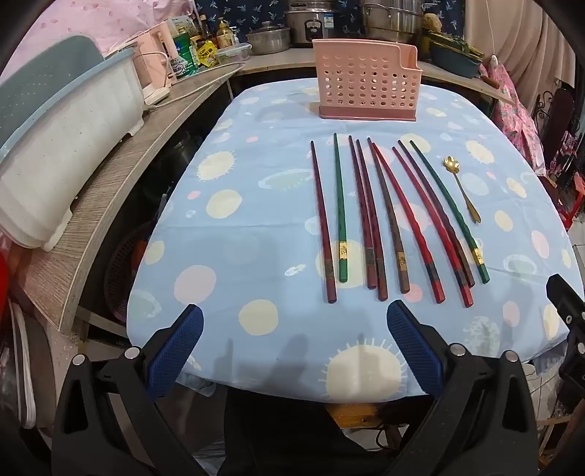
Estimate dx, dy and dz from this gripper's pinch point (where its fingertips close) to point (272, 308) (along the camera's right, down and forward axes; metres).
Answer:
(-0.018, 0.027, 0.061)

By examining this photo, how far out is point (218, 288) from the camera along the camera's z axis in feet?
0.682

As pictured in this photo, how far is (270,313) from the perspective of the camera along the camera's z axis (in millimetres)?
188

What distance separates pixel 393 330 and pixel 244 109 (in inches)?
19.52

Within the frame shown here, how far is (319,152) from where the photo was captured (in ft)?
0.994

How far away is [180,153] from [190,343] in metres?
0.584

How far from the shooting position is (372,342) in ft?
0.533

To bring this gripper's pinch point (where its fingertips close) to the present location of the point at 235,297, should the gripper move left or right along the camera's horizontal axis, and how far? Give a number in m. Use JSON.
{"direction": "left", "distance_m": 0.054}

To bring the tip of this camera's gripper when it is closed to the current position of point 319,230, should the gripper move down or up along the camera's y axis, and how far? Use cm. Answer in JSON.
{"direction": "up", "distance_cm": 4.1}

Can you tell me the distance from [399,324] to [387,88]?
36.9 centimetres

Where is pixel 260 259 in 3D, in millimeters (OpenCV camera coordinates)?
(-32, 22, 221)

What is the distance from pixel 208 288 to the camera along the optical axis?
209 mm

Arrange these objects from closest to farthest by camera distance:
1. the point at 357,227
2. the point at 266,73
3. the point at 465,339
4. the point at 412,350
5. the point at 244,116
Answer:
the point at 412,350 < the point at 465,339 < the point at 357,227 < the point at 244,116 < the point at 266,73

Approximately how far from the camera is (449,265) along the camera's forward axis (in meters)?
0.186

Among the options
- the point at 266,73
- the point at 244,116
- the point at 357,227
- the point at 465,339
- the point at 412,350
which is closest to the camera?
the point at 412,350

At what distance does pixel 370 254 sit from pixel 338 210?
0.062m

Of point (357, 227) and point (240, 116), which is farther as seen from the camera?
point (240, 116)

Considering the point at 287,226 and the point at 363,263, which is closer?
the point at 363,263

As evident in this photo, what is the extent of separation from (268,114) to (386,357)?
0.438 m

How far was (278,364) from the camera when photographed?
0.162 m

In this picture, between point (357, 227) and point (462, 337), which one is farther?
point (357, 227)

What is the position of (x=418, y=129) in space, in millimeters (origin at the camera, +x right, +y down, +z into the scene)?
(220, -191, 320)

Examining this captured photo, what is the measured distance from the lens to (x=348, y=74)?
28.5 centimetres

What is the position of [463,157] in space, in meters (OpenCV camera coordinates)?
(0.276, -0.130, 0.271)

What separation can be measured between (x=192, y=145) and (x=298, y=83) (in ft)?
1.141

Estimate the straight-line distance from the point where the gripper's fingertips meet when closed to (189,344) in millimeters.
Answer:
66

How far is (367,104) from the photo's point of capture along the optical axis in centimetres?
32.4
